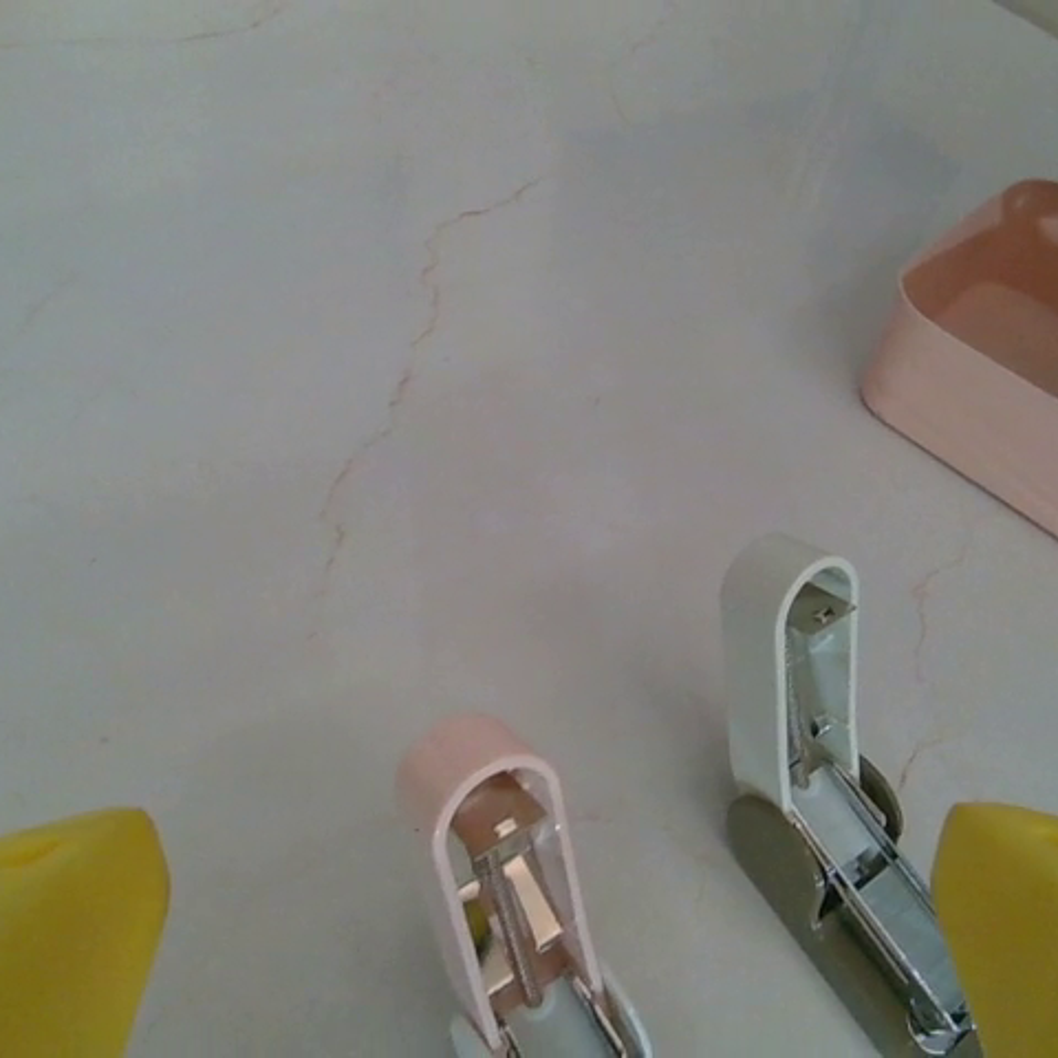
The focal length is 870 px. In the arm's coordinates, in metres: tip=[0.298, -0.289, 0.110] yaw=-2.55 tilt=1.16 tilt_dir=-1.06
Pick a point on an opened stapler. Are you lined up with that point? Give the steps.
Opened stapler: at (810, 728)
Where the gripper would land if lowered vertically: (485, 987)
Error right in the image ≈ 0.065 m
Error up in the image ≈ 0.049 m
Image right, in the arm's axes = (cos(yaw), sin(yaw)) = (cos(-2.55), sin(-2.55)) = (-0.830, -0.558)
Image up, in the arm's axes = (-sin(yaw), cos(yaw)) = (0.558, -0.830)
Move = error right * image right + error up * image up = 0.065 * (-0.830, -0.558) + 0.049 * (0.558, -0.830) = (-0.027, -0.077) m
Goal = tip + move = (0.298, -0.289) + (-0.027, -0.077) = (0.271, -0.366) m
Length of the move = sqrt((-0.027)^2 + (-0.077)^2) = 0.082 m
Lined up (within 0.02 m)? 0.082 >= 0.02, so no
